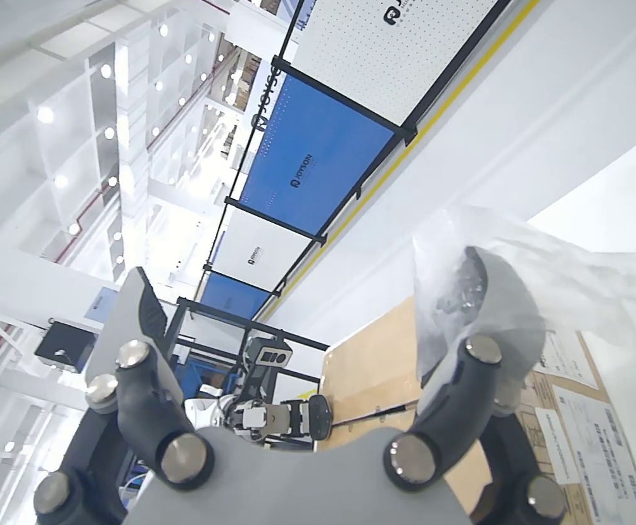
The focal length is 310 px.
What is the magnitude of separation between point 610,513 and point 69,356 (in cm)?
424.0

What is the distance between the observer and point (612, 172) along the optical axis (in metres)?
0.349

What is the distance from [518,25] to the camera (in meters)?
1.574

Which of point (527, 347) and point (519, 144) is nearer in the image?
point (527, 347)

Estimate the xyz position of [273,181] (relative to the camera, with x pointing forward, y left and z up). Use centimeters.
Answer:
(273.0, 42.6, 69.6)

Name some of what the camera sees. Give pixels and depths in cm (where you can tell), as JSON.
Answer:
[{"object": "box", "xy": [373, 371], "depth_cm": 38.6}, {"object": "crinkled clear film", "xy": [442, 283]}]

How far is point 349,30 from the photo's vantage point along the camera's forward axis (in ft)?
6.017

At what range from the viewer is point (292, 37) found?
193.6cm

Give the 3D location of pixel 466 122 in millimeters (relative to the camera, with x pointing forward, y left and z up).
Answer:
(1757, -882, 817)

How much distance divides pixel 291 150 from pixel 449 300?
256.4 cm

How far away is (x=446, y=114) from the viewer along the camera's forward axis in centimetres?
197.9

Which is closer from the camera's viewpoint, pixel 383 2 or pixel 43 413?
pixel 383 2

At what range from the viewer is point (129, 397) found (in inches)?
2.72

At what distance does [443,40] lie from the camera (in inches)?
71.96

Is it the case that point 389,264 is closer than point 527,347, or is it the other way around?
point 527,347

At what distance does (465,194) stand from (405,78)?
1057 millimetres

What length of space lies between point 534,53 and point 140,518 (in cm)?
206.2

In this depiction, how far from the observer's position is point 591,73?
108.5 cm
